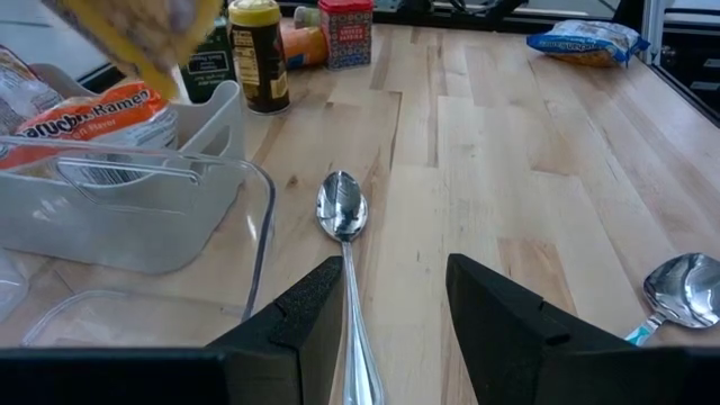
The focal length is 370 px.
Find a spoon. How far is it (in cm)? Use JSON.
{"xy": [681, 287], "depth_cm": 22.6}
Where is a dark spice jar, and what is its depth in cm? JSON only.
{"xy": [255, 39], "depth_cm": 35.6}
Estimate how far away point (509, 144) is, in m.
0.373
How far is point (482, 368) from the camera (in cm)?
8.2
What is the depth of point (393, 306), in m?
0.230
